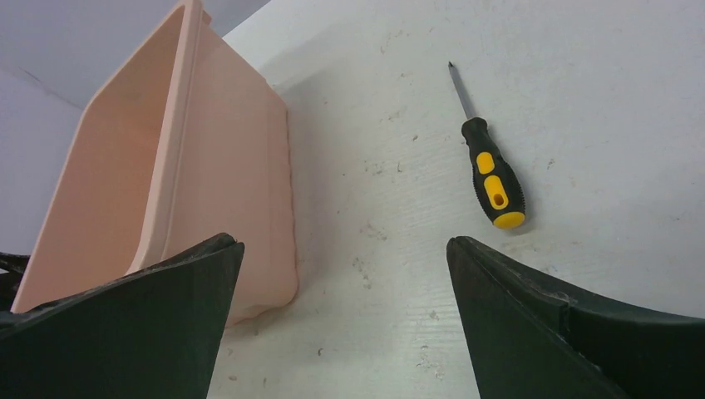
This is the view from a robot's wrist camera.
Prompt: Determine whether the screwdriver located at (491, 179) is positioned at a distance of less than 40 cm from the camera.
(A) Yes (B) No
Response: (A)

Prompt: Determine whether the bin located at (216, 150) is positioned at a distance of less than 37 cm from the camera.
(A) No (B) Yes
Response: (B)

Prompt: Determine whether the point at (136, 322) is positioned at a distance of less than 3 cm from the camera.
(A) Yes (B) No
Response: (B)

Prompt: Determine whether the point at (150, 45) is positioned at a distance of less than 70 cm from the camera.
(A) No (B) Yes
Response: (B)

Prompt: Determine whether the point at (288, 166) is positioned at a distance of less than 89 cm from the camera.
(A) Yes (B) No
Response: (A)

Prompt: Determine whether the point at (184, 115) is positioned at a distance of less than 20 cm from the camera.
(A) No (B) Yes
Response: (A)

